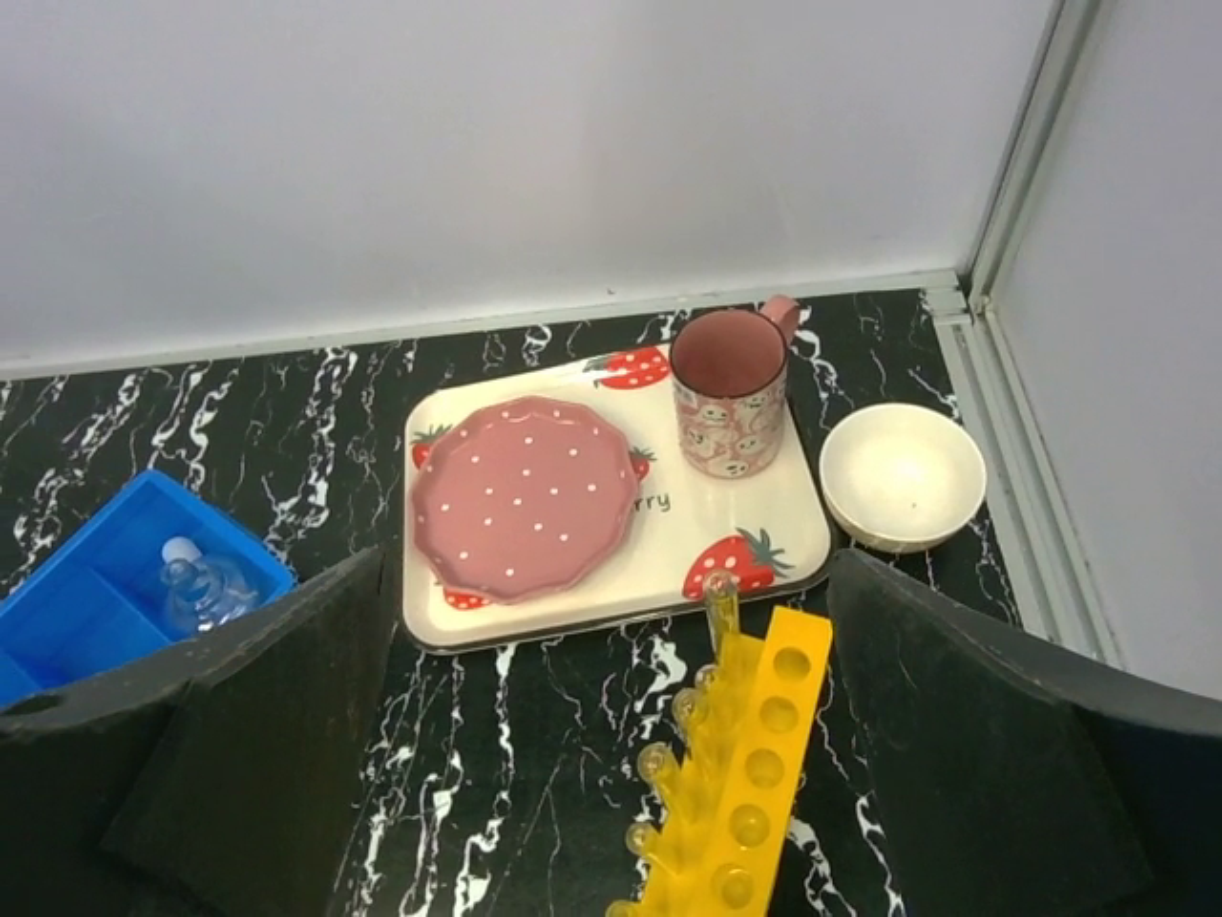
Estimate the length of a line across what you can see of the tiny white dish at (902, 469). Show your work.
True size ~ 11.3 cm
Edge pixels: (844, 420), (955, 530)
Apparent size = sqrt((955 - 844)**2 + (530 - 420)**2) = 156 px
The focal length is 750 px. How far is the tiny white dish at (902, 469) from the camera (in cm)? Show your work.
Depth = focal length * true size / apparent size = 750 * 11.3 / 156 = 54.3 cm
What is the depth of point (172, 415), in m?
0.77
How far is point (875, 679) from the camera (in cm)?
11.9
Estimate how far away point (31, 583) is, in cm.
58.0
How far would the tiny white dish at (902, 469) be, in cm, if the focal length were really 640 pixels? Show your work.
Depth = focal length * true size / apparent size = 640 * 11.3 / 156 = 46.4 cm
